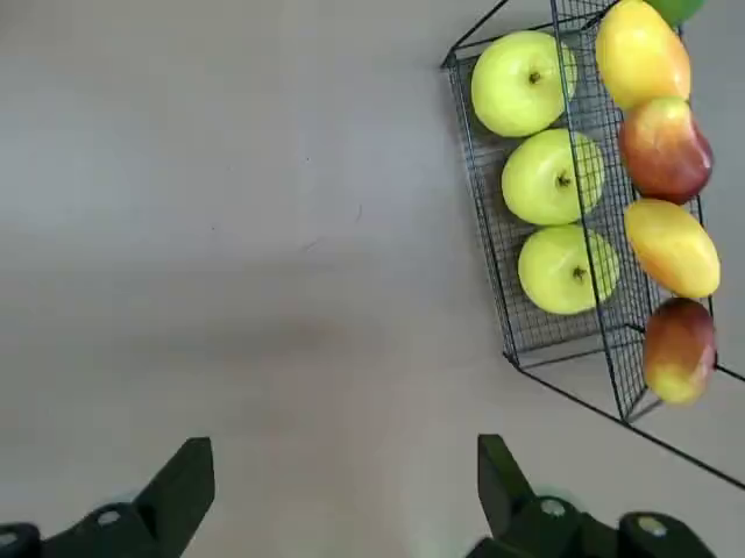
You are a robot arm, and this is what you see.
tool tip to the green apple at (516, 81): 44cm
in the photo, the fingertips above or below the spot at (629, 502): above
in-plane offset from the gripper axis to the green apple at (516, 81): right: 16cm, then up: 23cm
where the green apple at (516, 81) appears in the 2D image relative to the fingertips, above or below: above
